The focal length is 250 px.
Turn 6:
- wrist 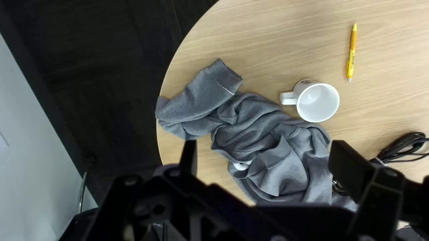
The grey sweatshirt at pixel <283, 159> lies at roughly sixty-two centimetres from the camera.
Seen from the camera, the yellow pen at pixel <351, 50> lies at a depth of fifty-nine centimetres.
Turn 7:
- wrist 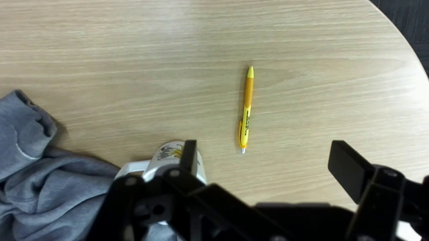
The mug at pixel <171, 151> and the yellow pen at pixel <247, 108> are thirteen centimetres apart.
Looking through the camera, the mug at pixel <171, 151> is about thirty-four centimetres away.
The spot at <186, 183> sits eleven centimetres from the camera.
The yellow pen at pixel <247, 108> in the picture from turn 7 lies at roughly thirty-six centimetres from the camera.
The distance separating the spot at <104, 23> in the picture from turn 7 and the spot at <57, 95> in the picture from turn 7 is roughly twelve centimetres.
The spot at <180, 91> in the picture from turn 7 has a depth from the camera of thirty-five centimetres.
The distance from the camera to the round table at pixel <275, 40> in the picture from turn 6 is fifty-nine centimetres.
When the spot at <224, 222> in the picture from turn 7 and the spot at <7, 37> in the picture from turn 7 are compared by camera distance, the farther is the spot at <7, 37> in the picture from turn 7.
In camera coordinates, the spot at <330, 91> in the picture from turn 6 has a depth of fifty-six centimetres.
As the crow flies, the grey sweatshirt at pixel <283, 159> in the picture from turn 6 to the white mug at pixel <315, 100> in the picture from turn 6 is seventeen centimetres.
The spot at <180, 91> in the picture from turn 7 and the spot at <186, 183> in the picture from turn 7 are twenty-six centimetres apart.
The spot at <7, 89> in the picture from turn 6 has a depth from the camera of one hundred twenty-four centimetres.
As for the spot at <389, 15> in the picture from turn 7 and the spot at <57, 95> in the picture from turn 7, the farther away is the spot at <389, 15> in the picture from turn 7.
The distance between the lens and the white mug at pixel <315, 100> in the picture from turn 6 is sixty-two centimetres.
